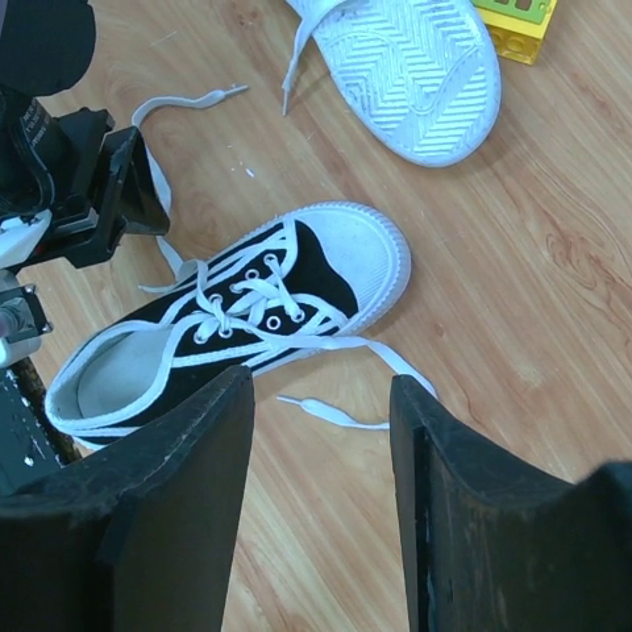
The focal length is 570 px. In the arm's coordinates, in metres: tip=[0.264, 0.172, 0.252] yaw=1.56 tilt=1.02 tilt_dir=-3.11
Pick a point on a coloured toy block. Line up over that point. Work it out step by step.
Coloured toy block: pixel (508, 32)
Spot straight below the gripper: (364, 388)
Gap right in the image ≈ 0.101 m
Gap up in the image ≈ 0.234 m
Image right, in the arm's axes = (cos(yaw), sin(yaw)) = (cos(1.56), sin(1.56)) = (0.011, 1.000)
Image up, in the arm's axes = (-sin(yaw), cos(yaw)) = (-1.000, 0.011)
Move = gap right × image right + gap up × image up = 0.101 × (0.011, 1.000) + 0.234 × (-1.000, 0.011) = (-0.233, 0.104) m
Target = tip + move = (0.264, 0.172) + (-0.233, 0.104) = (0.031, 0.276) m
Length of the move = √((-0.233)² + 0.104²) = 0.255 m
Lined up before moving (within 0.02 m)? 0.255 ≥ 0.02, so no
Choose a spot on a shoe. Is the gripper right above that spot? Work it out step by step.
Shoe: pixel (271, 303)
Spot straight below the gripper: (364, 388)
Gap right in the image ≈ -0.054 m
Gap up in the image ≈ 0.052 m
Image right, in the arm's axes = (cos(yaw), sin(yaw)) = (cos(1.56), sin(1.56)) = (0.011, 1.000)
Image up, in the arm's axes = (-sin(yaw), cos(yaw)) = (-1.000, 0.011)
Move = gap right × image right + gap up × image up = -0.054 × (0.011, 1.000) + 0.052 × (-1.000, 0.011) = (-0.053, -0.053) m
Target = tip + move = (0.264, 0.172) + (-0.053, -0.053) = (0.211, 0.119) m
Length of the move = √((-0.053)² + (-0.053)²) = 0.075 m
Lined up (within 0.02 m)? 0.075 ≥ 0.02, so no
